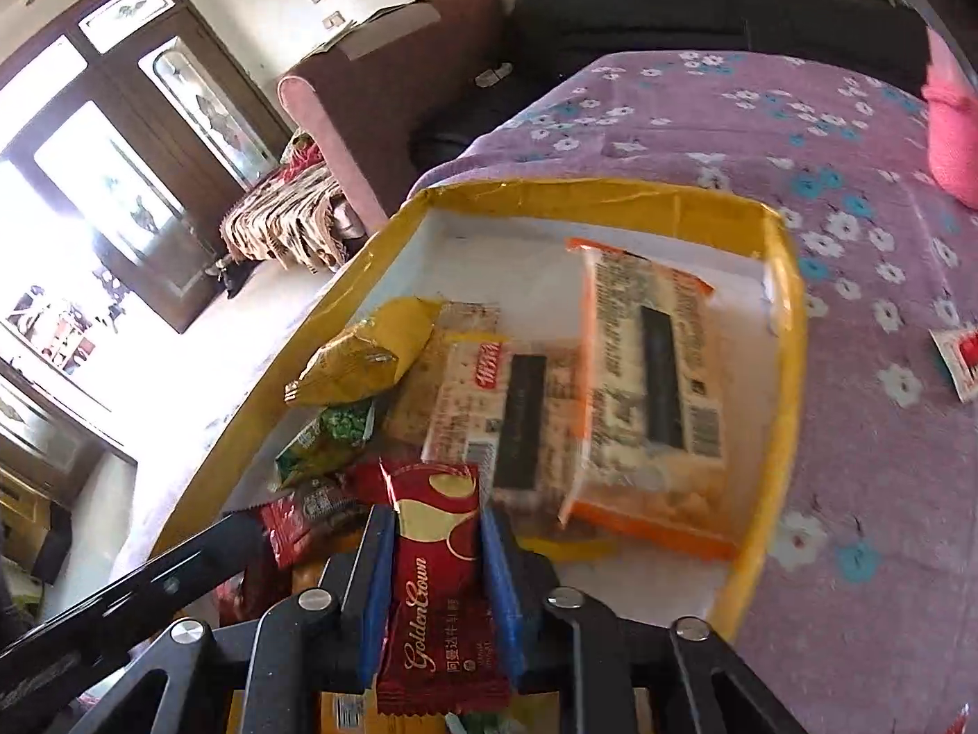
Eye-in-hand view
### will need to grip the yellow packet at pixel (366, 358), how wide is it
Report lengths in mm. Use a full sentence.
To fit around the yellow packet at pixel (366, 358), the fingers should spread 32 mm.

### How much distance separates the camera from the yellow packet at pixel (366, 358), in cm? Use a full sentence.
The z-distance from the camera to the yellow packet at pixel (366, 358) is 17 cm.

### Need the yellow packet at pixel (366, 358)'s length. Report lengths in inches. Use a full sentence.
The true length of the yellow packet at pixel (366, 358), not its pixel size, is 3 in.

